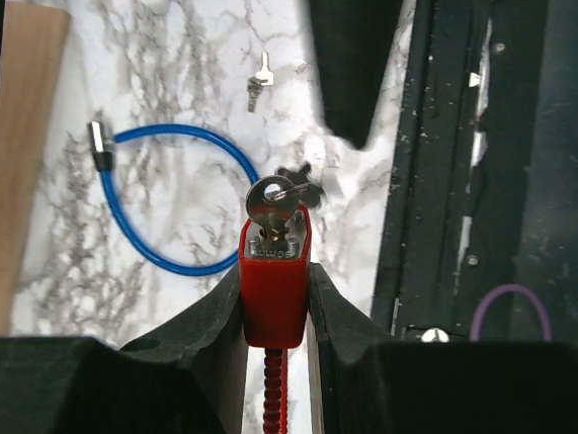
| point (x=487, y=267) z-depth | 17.3 in |
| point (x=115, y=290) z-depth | 20.2 in |
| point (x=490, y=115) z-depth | 17.4 in |
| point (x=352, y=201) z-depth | 18.4 in |
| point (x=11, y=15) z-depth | 20.8 in |
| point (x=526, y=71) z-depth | 17.1 in |
